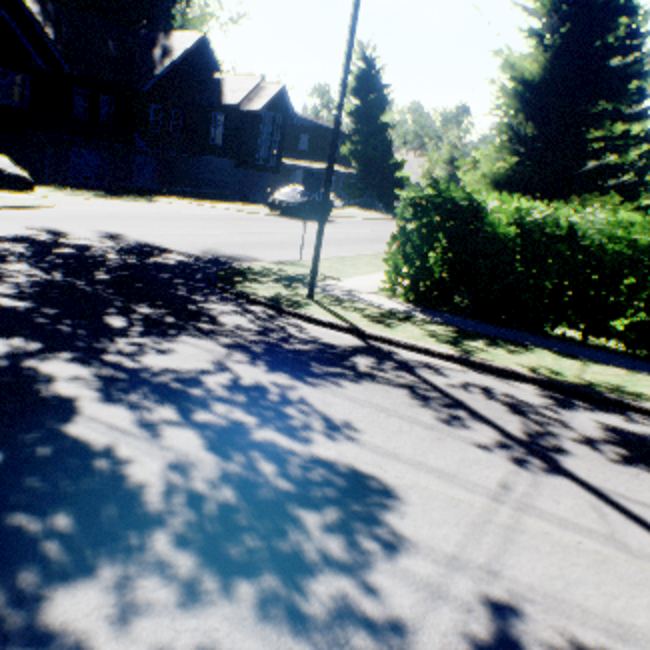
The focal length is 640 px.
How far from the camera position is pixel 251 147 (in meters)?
42.0

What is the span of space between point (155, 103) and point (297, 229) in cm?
1870

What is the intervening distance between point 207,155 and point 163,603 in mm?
42224

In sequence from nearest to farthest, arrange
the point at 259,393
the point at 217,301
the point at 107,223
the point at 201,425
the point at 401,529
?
the point at 401,529 < the point at 201,425 < the point at 259,393 < the point at 217,301 < the point at 107,223

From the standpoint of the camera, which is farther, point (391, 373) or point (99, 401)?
point (391, 373)

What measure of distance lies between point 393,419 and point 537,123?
531 inches

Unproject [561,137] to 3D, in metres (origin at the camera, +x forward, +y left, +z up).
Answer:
(17.79, -6.40, 5.15)

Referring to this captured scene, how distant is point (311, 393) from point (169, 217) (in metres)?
18.2

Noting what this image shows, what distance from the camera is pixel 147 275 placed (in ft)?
40.5

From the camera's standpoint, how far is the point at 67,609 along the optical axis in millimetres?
3315

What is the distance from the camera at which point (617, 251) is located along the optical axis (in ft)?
38.1

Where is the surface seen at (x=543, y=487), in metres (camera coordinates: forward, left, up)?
(5.87, -1.94, -1.45)

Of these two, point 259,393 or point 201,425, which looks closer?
point 201,425

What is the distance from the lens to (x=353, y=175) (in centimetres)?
5927

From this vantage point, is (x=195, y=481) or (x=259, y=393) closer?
(x=195, y=481)

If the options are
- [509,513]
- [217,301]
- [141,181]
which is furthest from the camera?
[141,181]

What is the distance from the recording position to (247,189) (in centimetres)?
4473

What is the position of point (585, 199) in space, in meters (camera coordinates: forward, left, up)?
(18.95, -7.50, 3.67)

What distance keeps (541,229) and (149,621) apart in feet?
34.9

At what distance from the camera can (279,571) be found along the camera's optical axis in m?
3.96

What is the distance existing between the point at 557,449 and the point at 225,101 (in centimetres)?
3946

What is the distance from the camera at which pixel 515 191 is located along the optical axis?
58.0ft

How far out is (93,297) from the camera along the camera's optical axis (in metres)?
9.95
